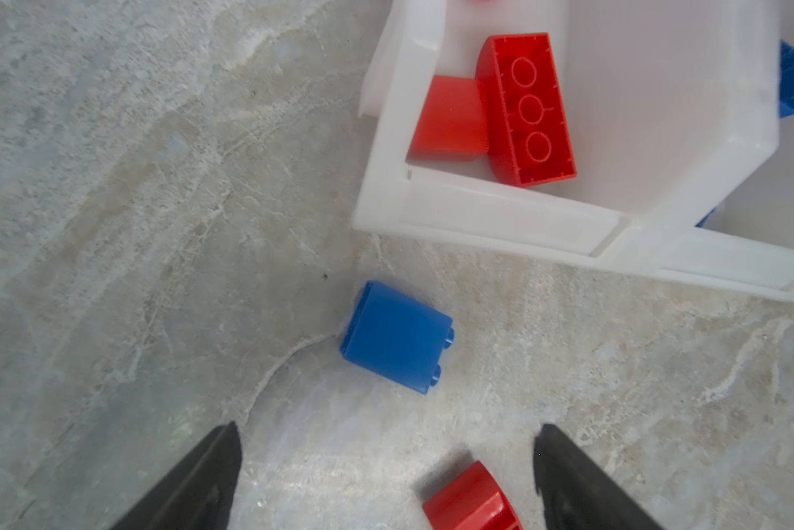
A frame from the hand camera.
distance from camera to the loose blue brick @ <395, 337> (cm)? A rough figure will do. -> 14 cm
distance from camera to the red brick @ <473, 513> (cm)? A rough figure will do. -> 15 cm
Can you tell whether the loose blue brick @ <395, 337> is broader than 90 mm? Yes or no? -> No
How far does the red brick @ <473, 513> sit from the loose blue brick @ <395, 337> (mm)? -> 73 mm
